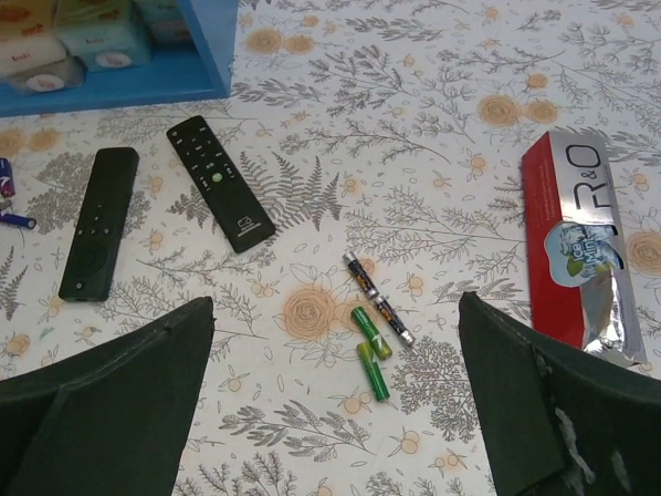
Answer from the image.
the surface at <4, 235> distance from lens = 39.9 centimeters
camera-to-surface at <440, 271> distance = 34.9 centimeters
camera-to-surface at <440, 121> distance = 41.3 centimeters
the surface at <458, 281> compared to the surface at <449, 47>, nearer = the surface at <458, 281>
